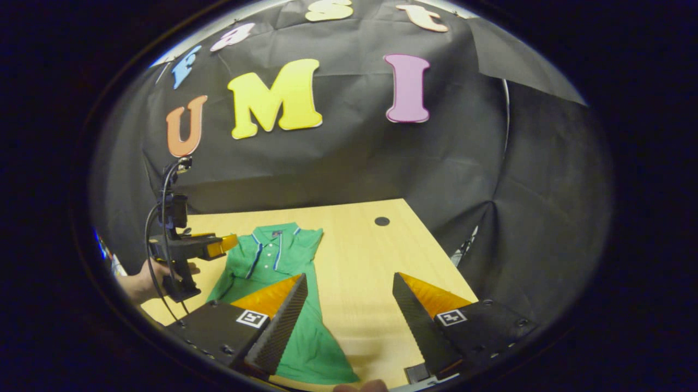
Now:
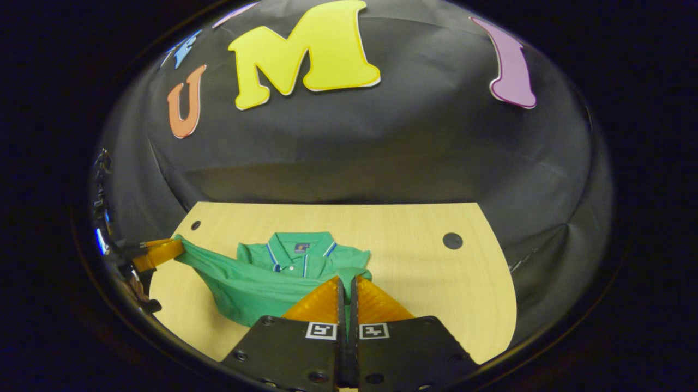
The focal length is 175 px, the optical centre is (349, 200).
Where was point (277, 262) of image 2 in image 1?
[260, 242]
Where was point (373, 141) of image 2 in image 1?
[320, 160]
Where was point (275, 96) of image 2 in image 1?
[260, 131]
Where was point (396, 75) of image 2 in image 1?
[330, 117]
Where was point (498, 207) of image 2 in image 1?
[419, 196]
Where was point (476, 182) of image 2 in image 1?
[397, 181]
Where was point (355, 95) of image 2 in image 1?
[308, 132]
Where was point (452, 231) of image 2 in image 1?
[382, 215]
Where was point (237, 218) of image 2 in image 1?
[225, 221]
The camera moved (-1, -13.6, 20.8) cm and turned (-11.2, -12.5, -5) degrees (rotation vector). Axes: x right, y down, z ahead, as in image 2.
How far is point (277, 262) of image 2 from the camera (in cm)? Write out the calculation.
Match in image 1: (260, 242)
Lens distortion: too large to triangulate
Depth by eye ≈ 35.9 cm
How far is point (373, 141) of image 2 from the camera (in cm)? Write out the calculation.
Match in image 1: (320, 160)
Lens distortion: too large to triangulate
Depth by eye ≈ 34.9 cm
